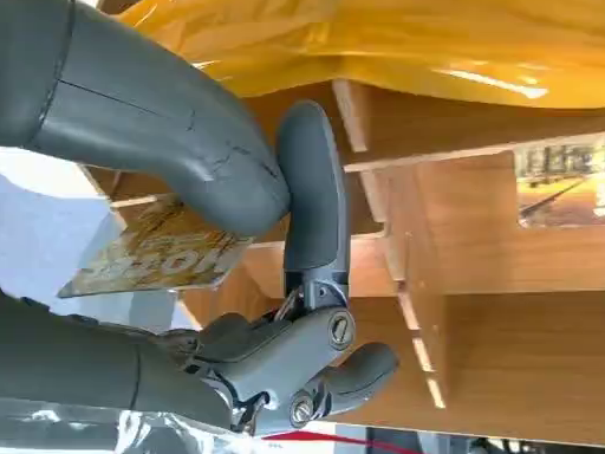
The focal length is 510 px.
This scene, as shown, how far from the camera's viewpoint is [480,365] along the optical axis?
0.742 feet

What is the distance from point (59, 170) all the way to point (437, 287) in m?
0.207

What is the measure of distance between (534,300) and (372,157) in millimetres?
132

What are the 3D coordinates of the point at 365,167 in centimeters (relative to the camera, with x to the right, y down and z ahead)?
(1.8, -1.7, 14.4)

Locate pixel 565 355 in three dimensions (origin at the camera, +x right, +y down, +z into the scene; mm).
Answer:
(110, 54, 215)

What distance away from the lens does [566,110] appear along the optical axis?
0.411 ft

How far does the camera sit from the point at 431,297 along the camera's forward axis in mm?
215

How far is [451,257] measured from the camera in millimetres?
227

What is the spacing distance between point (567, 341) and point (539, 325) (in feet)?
0.041

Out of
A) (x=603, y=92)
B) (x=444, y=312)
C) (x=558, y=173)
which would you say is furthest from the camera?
(x=444, y=312)

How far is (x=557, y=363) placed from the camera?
0.215 meters

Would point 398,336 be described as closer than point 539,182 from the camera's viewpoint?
No

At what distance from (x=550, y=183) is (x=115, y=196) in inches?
6.24

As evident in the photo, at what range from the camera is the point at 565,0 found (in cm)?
11.9

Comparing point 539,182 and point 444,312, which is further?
point 444,312

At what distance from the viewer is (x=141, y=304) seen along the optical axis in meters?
1.289

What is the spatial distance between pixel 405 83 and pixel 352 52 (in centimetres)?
1.5

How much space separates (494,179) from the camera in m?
0.192

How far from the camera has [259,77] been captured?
0.141 metres

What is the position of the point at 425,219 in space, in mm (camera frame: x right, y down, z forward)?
(51, -3, 213)

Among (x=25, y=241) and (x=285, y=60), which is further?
(x=25, y=241)

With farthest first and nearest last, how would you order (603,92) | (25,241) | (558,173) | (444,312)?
(25,241) > (444,312) > (558,173) > (603,92)

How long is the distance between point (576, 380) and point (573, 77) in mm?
143
